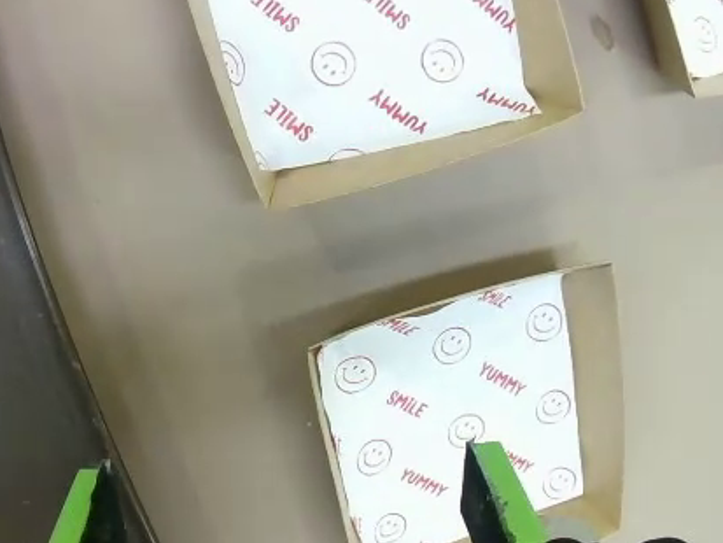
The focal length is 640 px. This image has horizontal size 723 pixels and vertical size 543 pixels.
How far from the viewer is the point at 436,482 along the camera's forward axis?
11.59 inches

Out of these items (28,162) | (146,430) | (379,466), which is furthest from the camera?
(379,466)

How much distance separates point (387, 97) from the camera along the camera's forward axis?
0.814ft

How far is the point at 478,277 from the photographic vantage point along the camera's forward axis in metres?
0.274

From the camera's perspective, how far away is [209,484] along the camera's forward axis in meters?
0.273

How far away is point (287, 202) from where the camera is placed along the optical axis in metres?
0.230

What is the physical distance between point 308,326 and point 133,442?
0.095 metres

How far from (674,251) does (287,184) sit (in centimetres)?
19.2

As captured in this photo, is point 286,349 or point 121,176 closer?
point 121,176

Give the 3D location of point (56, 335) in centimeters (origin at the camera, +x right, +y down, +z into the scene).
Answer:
(-12.6, 2.7, 24.2)

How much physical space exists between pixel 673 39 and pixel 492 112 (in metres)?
0.091

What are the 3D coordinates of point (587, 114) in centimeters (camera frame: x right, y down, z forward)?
(10.2, -6.9, 26.7)

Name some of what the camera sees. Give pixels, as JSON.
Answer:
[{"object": "empty box", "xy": [464, 430]}]

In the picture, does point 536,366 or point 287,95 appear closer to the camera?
point 287,95

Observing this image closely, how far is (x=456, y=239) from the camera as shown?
10.54 inches

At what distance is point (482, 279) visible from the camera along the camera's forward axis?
27.4 cm

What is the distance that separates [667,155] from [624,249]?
0.051m

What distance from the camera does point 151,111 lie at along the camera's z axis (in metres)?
0.234
